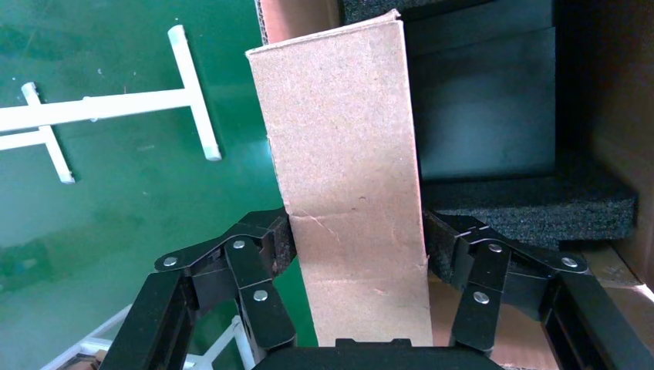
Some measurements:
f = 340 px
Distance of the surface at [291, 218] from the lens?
14.3 centimeters.

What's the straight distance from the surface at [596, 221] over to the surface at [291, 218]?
34.7 centimeters.

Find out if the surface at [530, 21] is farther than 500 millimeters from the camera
No.

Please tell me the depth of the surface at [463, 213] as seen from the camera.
38.2 centimeters.

